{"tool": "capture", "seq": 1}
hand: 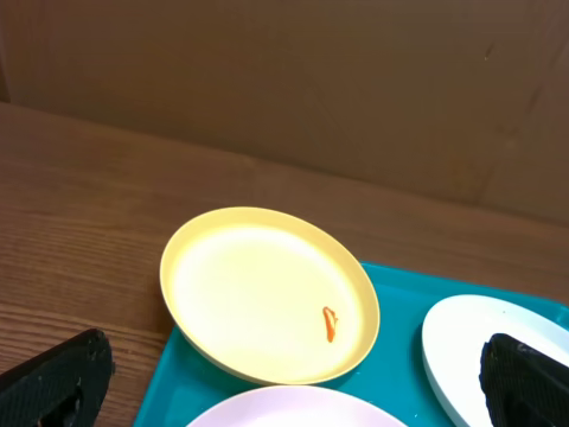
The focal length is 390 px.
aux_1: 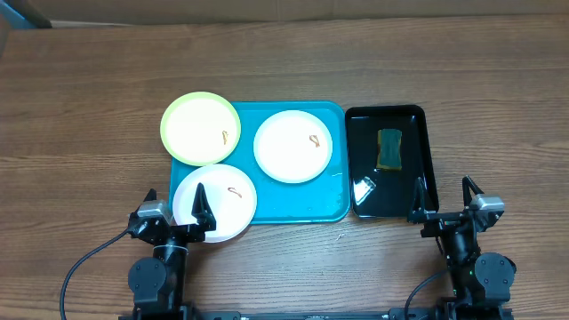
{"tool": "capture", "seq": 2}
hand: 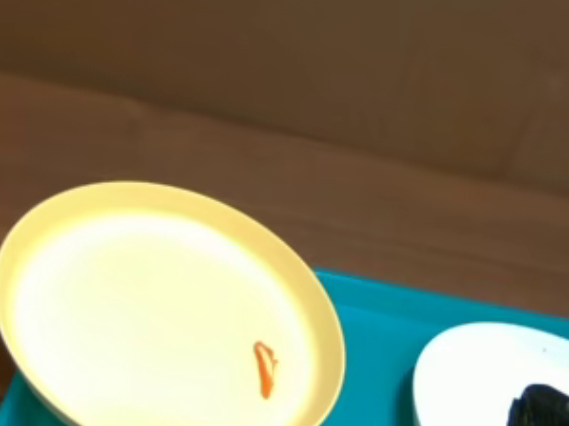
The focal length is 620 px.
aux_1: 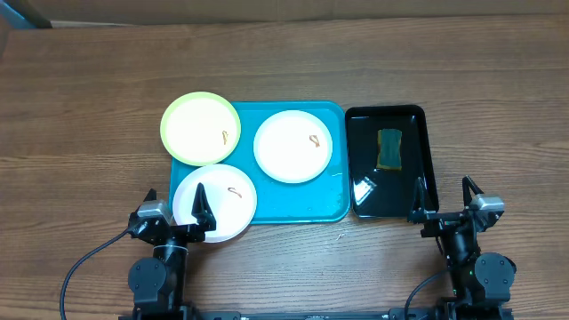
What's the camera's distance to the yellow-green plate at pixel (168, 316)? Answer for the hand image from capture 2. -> 33.5cm
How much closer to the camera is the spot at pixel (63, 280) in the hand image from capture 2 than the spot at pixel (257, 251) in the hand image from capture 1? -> 4.8cm
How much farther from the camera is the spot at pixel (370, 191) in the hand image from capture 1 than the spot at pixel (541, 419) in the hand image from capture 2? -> 49.0cm
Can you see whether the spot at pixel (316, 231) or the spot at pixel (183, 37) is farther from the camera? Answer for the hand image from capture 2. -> the spot at pixel (183, 37)
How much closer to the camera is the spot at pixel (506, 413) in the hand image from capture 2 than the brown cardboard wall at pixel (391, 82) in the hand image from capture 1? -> 17.8cm
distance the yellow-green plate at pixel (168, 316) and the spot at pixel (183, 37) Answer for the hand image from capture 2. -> 32.4cm
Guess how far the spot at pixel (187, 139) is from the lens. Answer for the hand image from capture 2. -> 54.4cm
